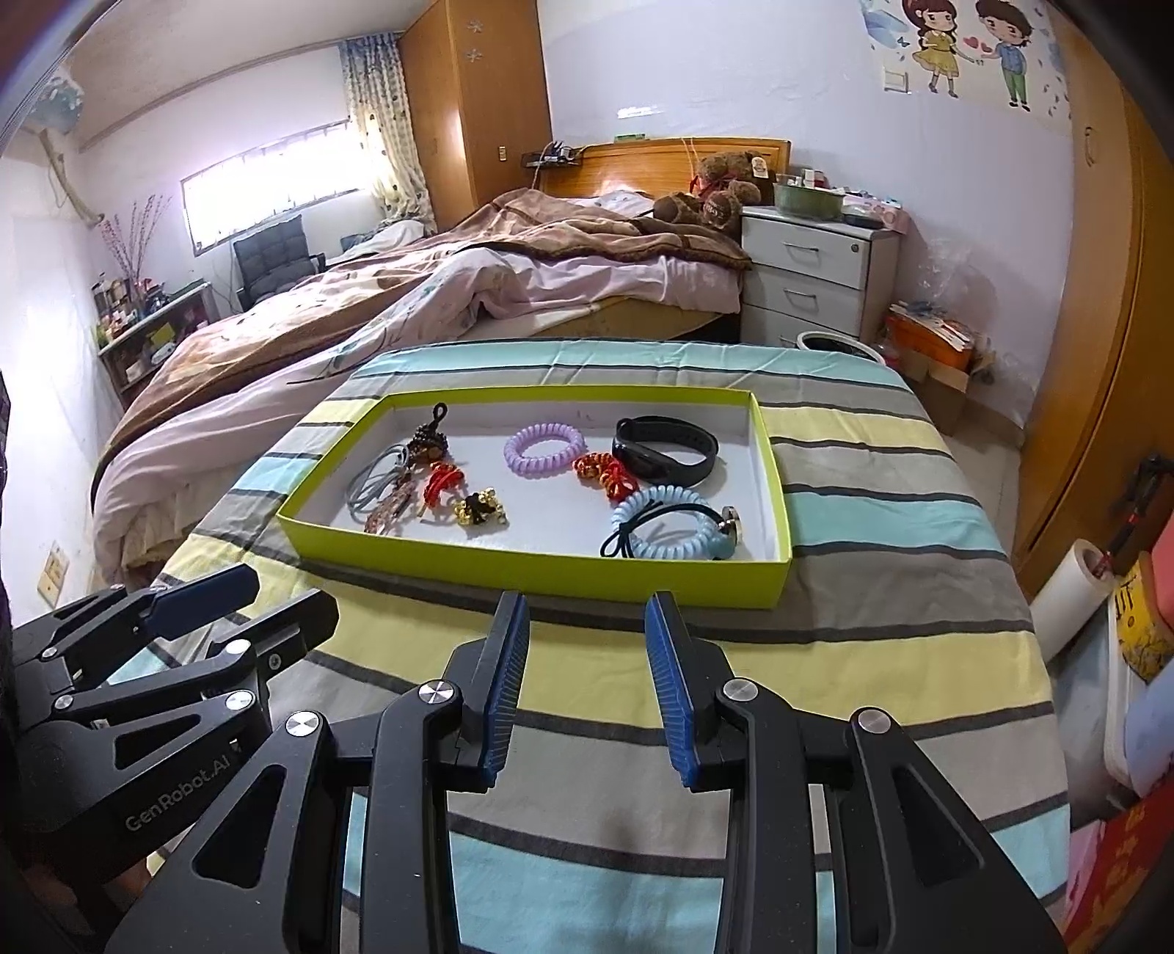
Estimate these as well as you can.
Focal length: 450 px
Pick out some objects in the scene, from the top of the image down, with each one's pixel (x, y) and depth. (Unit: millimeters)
1. brown teddy bear: [724, 183]; 1179 mm
2. black chair: [272, 260]; 1897 mm
3. white drawer cabinet: [805, 274]; 1026 mm
4. bed: [205, 418]; 531 mm
5. black wristband: [647, 464]; 257 mm
6. purple coil hair tie: [520, 465]; 281 mm
7. green shallow box: [552, 537]; 239 mm
8. light blue coil bracelet: [715, 538]; 214 mm
9. bed: [900, 596]; 182 mm

